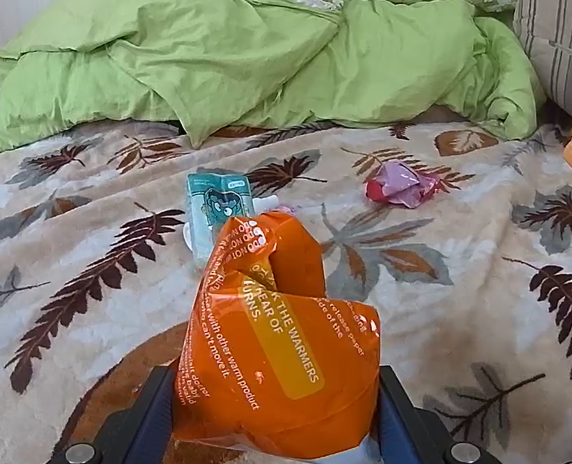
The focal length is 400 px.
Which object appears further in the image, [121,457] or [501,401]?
[501,401]

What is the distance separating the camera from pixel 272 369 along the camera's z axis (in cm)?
9.0

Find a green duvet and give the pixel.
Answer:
(248, 57)

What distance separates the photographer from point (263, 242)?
104 millimetres

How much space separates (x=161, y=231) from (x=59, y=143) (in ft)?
1.284

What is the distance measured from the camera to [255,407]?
9.2 centimetres

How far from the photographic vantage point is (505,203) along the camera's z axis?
38.0 cm

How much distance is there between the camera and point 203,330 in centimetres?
9.5

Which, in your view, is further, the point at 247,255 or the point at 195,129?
the point at 195,129

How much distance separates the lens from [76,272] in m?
0.306

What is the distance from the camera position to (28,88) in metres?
0.589

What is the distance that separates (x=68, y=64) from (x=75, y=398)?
592 mm

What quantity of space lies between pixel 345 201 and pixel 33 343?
314 millimetres

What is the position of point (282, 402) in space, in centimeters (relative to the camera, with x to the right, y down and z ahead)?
(-0.1, 4.1, 9.0)

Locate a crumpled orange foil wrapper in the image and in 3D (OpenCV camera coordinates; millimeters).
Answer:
(275,338), at (-2, 24, 89)

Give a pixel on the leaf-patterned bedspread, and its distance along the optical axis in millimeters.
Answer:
[14, 306], 265 millimeters

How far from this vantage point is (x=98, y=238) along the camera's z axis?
13.85 inches

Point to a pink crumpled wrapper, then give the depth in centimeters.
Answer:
[398,181], 38.0 centimeters

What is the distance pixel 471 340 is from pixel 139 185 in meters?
0.368

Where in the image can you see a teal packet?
(216, 211)

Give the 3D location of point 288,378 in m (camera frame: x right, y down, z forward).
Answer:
(0.001, 0.034, 0.089)

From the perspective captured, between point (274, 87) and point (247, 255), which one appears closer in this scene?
point (247, 255)
